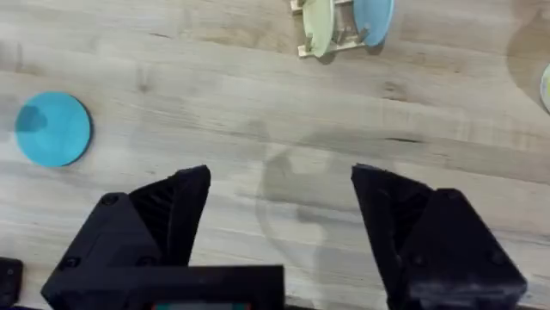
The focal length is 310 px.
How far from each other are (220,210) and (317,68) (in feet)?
0.865

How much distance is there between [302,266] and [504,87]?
0.411 meters

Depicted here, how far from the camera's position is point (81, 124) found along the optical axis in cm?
48.2

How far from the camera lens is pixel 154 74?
1.589 ft

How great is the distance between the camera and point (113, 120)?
1.595ft

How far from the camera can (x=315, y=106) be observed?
0.480 metres

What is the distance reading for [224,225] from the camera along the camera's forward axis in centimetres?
48.4

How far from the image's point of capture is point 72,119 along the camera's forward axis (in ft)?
1.582

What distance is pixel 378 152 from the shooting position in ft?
1.570

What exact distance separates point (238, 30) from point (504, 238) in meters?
0.513

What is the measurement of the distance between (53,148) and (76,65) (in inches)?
5.22

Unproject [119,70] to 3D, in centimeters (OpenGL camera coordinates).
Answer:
(-24.6, 12.4, -48.6)

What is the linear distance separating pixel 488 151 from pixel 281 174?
31.6 centimetres

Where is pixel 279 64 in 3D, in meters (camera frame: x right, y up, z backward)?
(0.001, 0.132, -0.481)

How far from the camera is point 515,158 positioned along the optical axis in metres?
0.475

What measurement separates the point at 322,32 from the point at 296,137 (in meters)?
0.155

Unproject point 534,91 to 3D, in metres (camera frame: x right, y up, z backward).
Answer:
(0.387, 0.089, -0.474)

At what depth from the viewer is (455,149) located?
0.476 m
